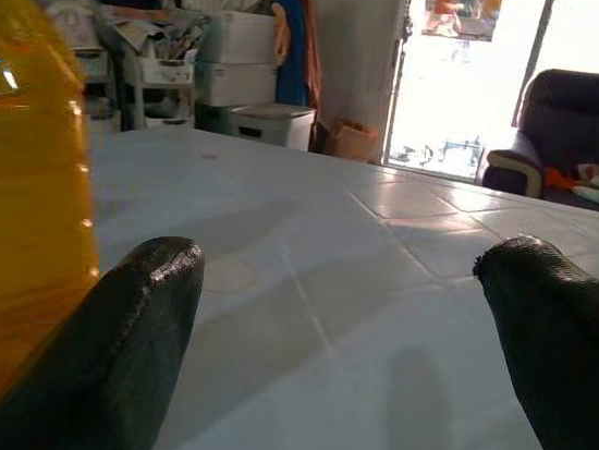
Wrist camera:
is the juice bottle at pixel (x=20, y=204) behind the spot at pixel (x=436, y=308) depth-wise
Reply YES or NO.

NO

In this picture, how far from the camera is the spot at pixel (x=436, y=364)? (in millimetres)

234

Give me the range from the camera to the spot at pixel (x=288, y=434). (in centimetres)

18.4

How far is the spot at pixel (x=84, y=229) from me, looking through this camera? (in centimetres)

14.6

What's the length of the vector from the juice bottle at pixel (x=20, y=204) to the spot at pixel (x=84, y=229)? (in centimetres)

2.3

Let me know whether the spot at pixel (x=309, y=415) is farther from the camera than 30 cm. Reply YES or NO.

NO

